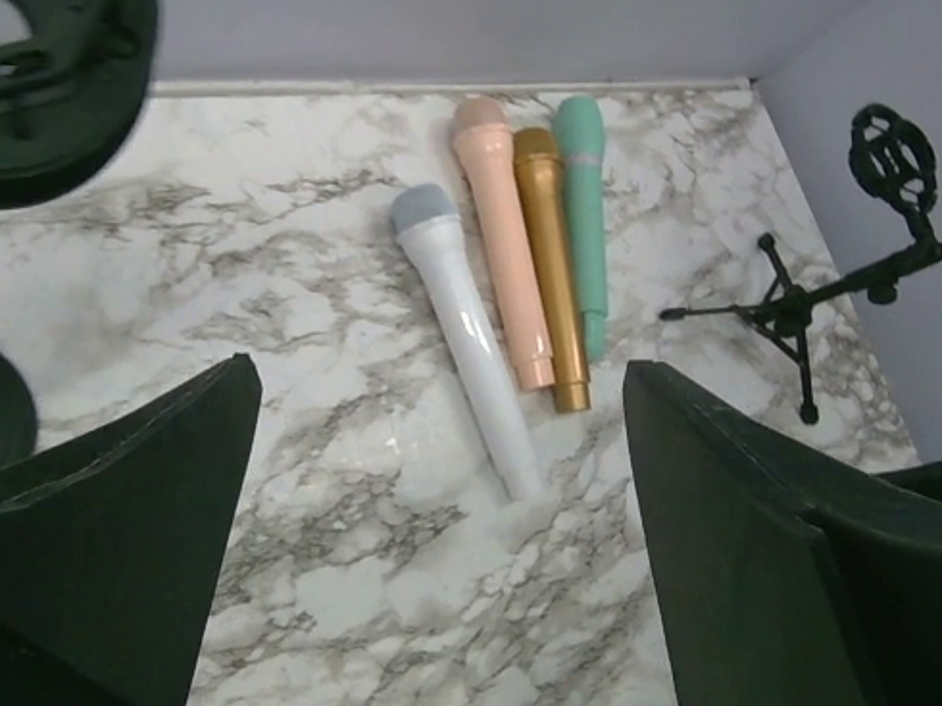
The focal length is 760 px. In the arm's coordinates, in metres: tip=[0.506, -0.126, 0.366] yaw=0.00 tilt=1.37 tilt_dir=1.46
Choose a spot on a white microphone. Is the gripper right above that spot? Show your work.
White microphone: at (427, 229)
Where the gripper would land: (156, 561)
Offset right in the image ≈ 0.134 m
Offset up in the image ≈ 0.226 m
Image right, in the arm's axes = (cos(yaw), sin(yaw)) = (cos(0.00), sin(0.00)) = (1.000, 0.000)
Image up, in the arm's axes = (-sin(yaw), cos(yaw)) = (0.000, 1.000)
Move = offset right · image right + offset up · image up = 0.134 · (1.000, 0.000) + 0.226 · (0.000, 1.000) = (0.134, 0.226) m
Target = tip + move = (0.506, -0.126) + (0.134, 0.226) = (0.640, 0.100) m
Length of the move = √(0.134² + 0.226²) = 0.263 m
Lined up (within 0.02 m)? 0.263 ≥ 0.02, so no
